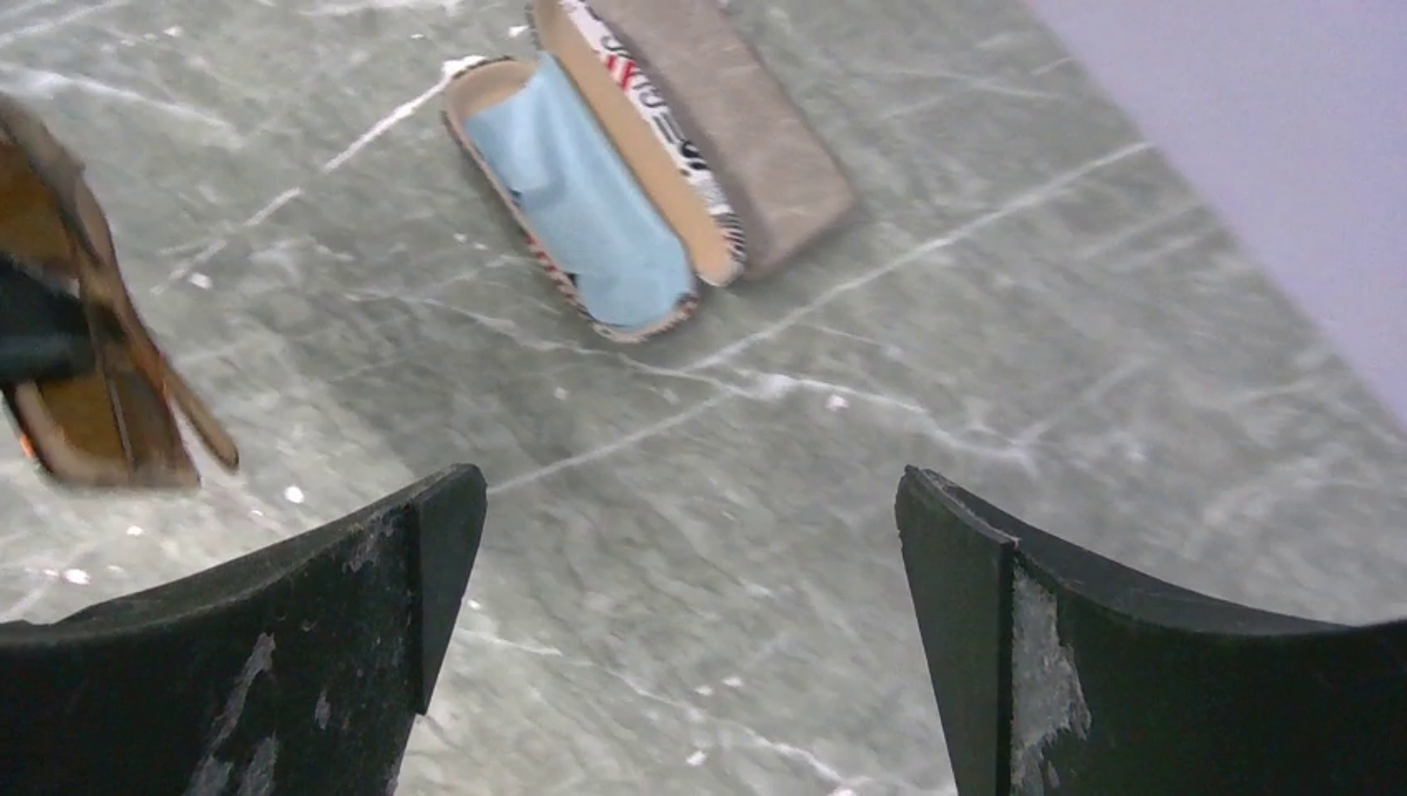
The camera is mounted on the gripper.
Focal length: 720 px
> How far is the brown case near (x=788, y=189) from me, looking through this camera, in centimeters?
35.3
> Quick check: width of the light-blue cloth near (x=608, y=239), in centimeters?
5.4
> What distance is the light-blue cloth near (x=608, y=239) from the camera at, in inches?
13.9
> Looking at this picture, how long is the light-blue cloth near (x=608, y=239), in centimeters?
14.0
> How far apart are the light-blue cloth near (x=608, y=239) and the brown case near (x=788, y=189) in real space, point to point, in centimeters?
9.2
